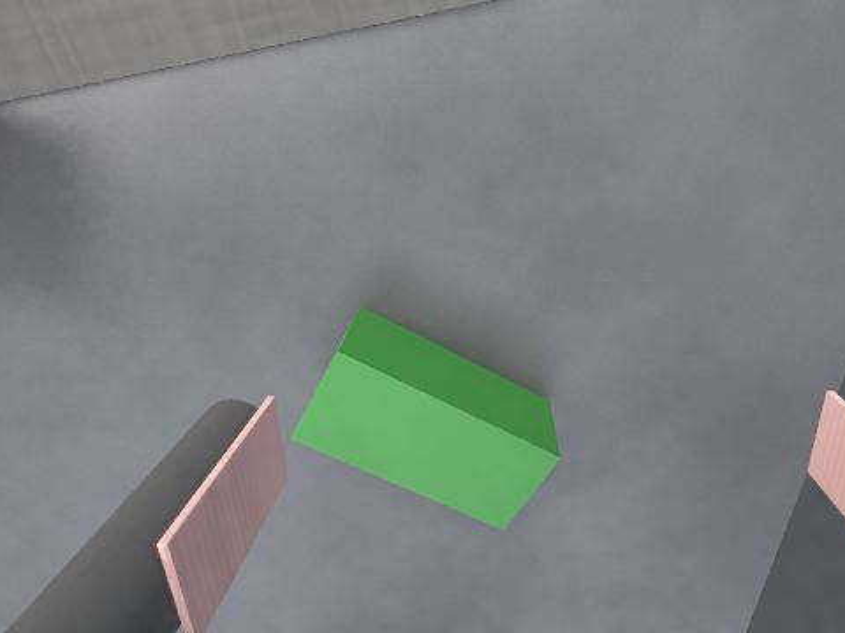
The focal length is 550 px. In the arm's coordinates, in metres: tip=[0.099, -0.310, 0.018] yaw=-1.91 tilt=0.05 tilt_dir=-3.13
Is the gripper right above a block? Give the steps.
Block: pixel (430, 421)
Where the gripper would land: (524, 286)
Error right in the image ≈ -0.030 m
Error up in the image ≈ -0.031 m
Image right, in the arm's axes = (cos(yaw), sin(yaw)) = (cos(-1.91), sin(-1.91)) = (-0.333, -0.943)
Image up, in the arm's axes = (-sin(yaw), cos(yaw)) = (0.943, -0.333)
Move = error right × image right + error up × image up = -0.030 × (-0.333, -0.943) + (-0.031) × (0.943, -0.333) = (-0.019, 0.039) m
New position = tip + move = (0.099, -0.310) + (-0.019, 0.039) = (0.080, -0.271) m
Distance to move = √((-0.019)² + 0.039²) = 0.043 m
Lined up (within 0.02 m)? 0.043 ≥ 0.02, so no
